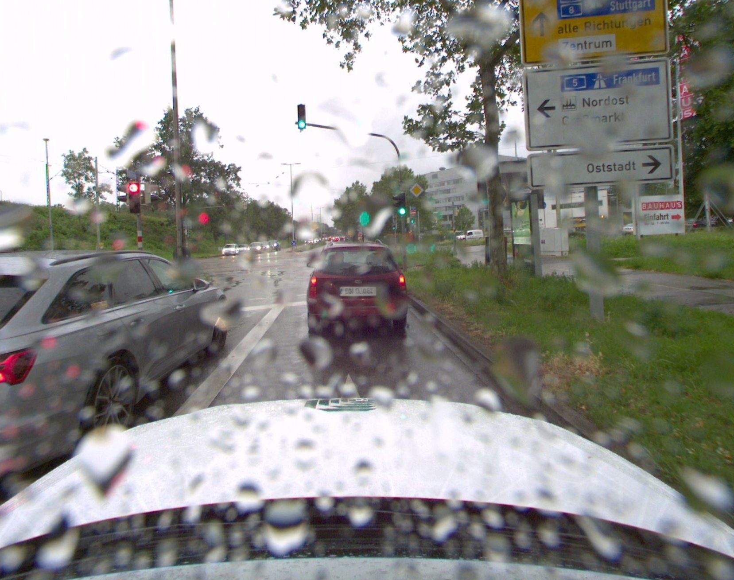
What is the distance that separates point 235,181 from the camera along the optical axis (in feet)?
211

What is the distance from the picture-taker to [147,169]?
5295cm

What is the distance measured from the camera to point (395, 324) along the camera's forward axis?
22.3ft

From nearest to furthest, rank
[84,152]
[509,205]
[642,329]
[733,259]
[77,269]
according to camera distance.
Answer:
1. [77,269]
2. [642,329]
3. [509,205]
4. [733,259]
5. [84,152]

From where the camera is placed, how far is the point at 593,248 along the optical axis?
834 inches

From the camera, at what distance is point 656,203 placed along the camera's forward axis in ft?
74.7

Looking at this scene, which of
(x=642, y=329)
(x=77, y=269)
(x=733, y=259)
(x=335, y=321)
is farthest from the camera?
(x=733, y=259)

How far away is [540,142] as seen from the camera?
243 inches

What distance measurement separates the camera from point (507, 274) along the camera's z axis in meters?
9.88

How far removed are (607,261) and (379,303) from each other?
13.0 m

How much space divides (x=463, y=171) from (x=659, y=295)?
15.1 feet

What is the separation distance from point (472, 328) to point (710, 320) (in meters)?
2.90

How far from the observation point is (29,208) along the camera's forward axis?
40.7 meters

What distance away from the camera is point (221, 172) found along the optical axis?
2408 inches

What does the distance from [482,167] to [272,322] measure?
176 inches

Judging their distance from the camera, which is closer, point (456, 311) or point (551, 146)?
point (551, 146)

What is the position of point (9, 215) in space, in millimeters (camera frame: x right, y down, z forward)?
(-30532, -6172, 33891)

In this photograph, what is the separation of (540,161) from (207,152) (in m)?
67.7

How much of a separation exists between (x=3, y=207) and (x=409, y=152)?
137ft

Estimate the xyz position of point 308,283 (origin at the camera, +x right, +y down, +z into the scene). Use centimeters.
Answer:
(-92, -10, 654)

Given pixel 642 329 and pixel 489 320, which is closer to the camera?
pixel 642 329

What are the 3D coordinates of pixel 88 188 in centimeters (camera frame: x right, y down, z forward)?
(-2974, -1061, 4260)

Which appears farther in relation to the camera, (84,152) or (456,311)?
(84,152)
